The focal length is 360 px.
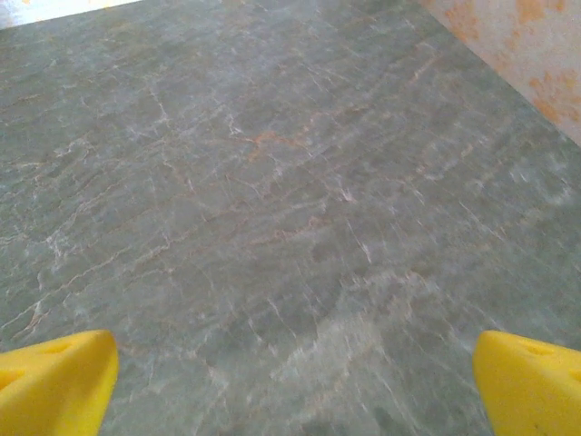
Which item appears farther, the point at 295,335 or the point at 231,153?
the point at 231,153

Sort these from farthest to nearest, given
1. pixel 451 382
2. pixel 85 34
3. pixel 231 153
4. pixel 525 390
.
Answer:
pixel 85 34 → pixel 231 153 → pixel 451 382 → pixel 525 390

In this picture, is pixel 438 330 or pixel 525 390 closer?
pixel 525 390

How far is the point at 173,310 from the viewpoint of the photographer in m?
0.194

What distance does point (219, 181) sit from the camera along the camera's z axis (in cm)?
24.4

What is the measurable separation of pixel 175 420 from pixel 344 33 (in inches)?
13.34

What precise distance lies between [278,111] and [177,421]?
0.217m

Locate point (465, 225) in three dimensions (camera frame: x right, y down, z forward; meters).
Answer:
(0.104, 0.007, 0.216)

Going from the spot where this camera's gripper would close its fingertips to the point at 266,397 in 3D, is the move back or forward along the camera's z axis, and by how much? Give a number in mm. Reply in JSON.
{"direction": "forward", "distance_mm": 75}

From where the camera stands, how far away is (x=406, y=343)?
179mm

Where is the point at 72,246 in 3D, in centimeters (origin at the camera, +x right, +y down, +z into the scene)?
(-13.9, 2.0, 22.0)

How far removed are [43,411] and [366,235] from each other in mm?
175

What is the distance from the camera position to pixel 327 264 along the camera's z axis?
206mm

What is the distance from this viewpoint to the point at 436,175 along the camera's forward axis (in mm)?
238

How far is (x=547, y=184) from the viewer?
0.230 metres

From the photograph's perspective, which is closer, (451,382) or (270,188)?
(451,382)

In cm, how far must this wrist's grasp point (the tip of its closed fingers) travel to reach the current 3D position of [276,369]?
9.2

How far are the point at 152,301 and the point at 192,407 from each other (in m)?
0.061

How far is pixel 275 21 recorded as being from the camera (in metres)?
0.357

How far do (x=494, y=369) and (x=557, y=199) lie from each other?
18.8 cm

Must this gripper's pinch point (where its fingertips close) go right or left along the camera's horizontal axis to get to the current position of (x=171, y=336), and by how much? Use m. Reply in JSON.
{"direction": "left", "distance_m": 0.065}

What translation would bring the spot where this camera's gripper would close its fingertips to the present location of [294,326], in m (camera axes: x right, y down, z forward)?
(0.000, 0.023, 0.093)

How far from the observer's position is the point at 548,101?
0.307 metres

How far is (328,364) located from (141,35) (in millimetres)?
354

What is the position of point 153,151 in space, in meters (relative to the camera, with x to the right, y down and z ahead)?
(-0.104, -0.047, 0.263)

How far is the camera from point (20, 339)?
18.9 cm

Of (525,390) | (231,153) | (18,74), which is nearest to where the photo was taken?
(525,390)
